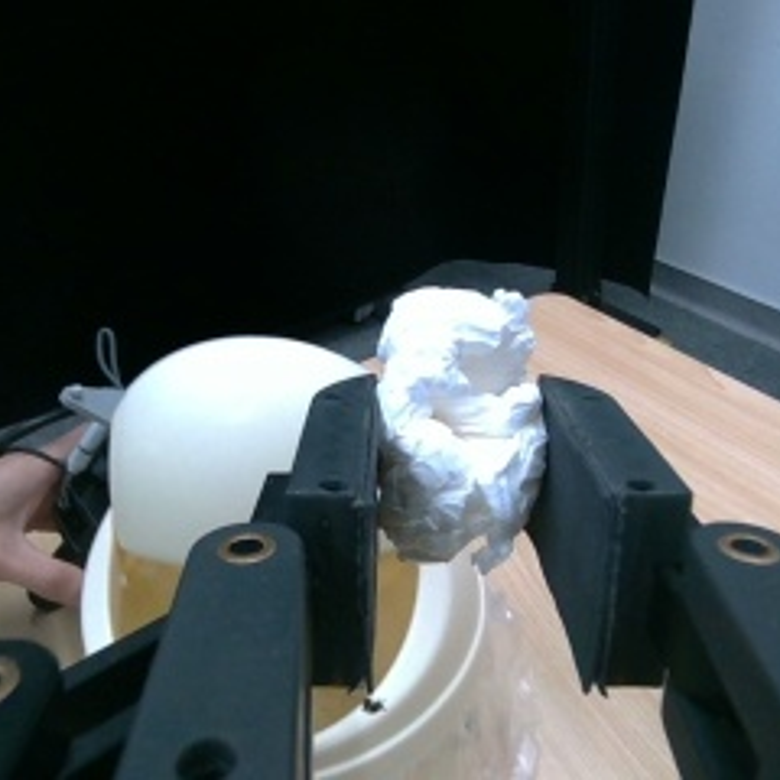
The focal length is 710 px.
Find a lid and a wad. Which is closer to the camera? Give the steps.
Lid: at (199, 440), depth ≈ 19.3 cm
Wad: at (450, 365), depth ≈ 9.8 cm
Compare the depths: 9.8 < 19.3
Closer: wad
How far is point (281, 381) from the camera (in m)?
0.193
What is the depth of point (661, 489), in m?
0.074
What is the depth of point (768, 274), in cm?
164.3
